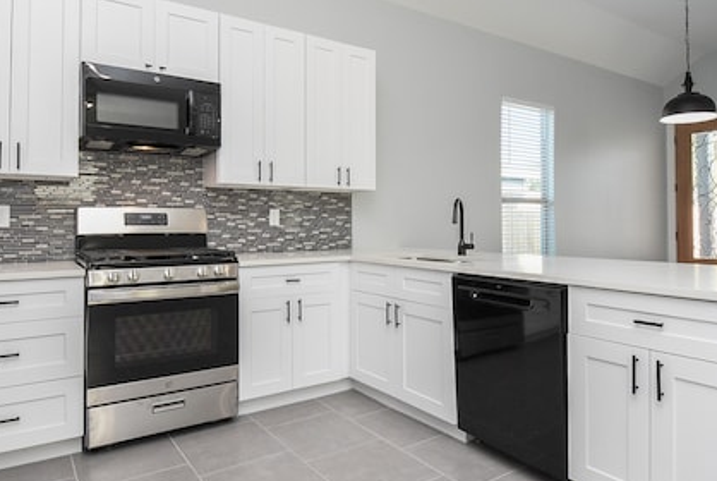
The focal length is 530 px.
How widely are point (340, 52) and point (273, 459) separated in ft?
8.46

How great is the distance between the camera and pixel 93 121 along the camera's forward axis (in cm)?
268

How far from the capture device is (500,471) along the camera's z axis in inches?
97.6

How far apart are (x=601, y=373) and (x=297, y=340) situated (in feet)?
5.86

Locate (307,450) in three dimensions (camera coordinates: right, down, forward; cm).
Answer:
(-25, 102, 268)

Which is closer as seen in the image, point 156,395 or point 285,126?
point 156,395

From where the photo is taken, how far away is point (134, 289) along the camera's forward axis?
8.61 ft

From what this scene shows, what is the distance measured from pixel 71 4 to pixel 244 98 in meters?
1.04

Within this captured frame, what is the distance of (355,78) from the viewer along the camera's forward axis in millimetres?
3700

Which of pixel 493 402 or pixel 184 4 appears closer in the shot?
pixel 493 402

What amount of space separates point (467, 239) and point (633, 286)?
2969mm

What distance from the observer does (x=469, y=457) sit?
2615 mm

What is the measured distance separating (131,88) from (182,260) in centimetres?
97

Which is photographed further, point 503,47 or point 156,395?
point 503,47

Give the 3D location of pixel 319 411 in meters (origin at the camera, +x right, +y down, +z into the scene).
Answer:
(-0.23, 1.01, 3.23)

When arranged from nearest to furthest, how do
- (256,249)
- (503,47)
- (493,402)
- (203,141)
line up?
(493,402)
(203,141)
(256,249)
(503,47)

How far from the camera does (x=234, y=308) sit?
2.95 meters

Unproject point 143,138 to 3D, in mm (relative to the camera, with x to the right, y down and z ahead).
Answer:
(-1172, -559, 2821)

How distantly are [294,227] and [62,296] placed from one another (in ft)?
5.46

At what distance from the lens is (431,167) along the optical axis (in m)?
4.61

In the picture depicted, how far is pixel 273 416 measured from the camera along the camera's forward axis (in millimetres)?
3158

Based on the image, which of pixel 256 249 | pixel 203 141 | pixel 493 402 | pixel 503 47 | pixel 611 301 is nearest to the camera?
pixel 611 301

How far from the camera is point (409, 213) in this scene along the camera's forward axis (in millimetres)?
4458
